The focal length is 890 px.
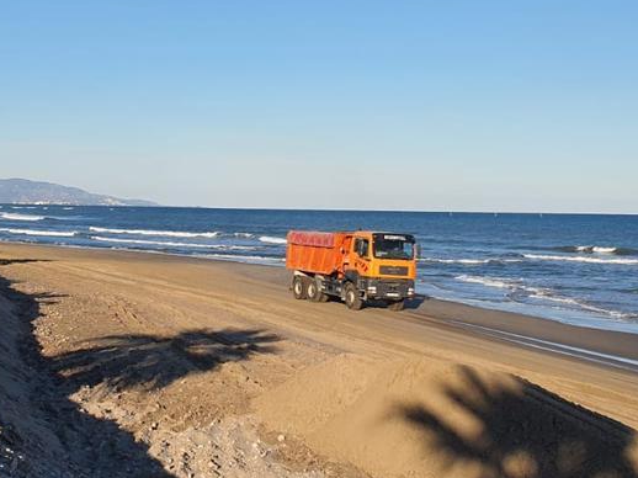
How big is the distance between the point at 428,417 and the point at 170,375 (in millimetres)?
5735

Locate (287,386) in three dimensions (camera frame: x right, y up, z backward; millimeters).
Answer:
(-484, -2211, -13228)

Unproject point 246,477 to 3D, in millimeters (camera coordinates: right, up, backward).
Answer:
(-844, -2771, -10176)

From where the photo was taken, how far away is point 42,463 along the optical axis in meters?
8.48

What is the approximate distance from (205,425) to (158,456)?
4.77 ft

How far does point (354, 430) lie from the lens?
37.3 feet

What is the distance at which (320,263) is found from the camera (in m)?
28.9

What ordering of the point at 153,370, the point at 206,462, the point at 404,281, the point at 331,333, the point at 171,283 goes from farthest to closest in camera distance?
the point at 171,283 > the point at 404,281 > the point at 331,333 > the point at 153,370 > the point at 206,462

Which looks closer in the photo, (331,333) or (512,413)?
(512,413)

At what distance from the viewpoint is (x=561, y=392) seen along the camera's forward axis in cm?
1694

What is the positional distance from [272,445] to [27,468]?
4.20 m

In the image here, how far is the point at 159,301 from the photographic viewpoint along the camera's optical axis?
26981 millimetres

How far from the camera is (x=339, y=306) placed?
1124 inches

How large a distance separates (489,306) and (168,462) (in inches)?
931

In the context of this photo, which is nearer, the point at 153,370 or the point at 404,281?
the point at 153,370

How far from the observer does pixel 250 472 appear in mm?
10359

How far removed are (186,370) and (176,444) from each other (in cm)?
492

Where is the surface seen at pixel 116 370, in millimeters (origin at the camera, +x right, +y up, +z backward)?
(-3654, -2367, -15706)

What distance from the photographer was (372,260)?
2720cm

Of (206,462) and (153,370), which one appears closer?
(206,462)

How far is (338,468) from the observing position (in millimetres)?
10768

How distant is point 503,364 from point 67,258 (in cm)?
2981

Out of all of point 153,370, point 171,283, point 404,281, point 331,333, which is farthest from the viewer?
point 171,283
